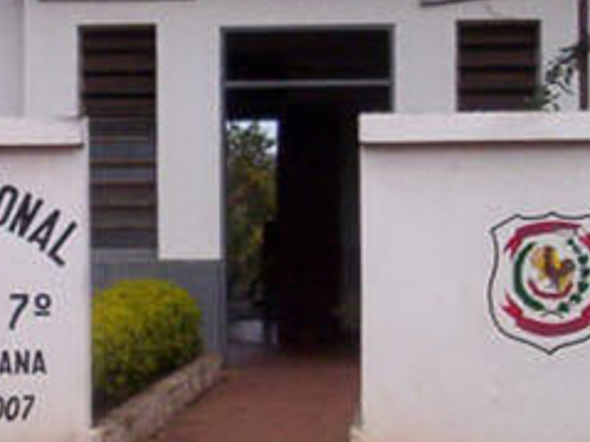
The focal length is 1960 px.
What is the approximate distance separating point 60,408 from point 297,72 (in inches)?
457

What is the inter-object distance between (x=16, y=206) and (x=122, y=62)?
267 inches

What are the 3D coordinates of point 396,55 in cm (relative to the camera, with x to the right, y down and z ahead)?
(87, -143, 1697)

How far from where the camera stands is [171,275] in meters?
17.0

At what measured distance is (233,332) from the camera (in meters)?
20.9

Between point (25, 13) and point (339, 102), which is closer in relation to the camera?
point (25, 13)

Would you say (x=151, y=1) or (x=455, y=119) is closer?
(x=455, y=119)

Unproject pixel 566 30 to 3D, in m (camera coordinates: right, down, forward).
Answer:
(2.30, -1.61, 16.73)

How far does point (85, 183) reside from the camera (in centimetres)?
1047

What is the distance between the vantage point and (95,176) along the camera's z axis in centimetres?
1727

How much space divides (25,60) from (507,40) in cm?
418

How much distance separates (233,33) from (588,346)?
7571mm

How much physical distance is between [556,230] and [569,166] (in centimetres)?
35

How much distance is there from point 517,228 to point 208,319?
6.85 metres

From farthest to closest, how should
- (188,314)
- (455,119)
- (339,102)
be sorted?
(339,102), (188,314), (455,119)

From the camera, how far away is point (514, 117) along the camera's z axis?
1030cm

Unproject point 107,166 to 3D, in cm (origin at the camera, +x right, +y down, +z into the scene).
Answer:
(-166, -48, 1729)

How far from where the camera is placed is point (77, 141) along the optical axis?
10.4m

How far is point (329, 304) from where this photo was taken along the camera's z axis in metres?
21.8

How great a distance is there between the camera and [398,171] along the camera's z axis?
10.4 m

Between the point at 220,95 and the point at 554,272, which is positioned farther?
the point at 220,95

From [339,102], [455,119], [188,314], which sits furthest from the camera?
[339,102]

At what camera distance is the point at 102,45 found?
56.3ft
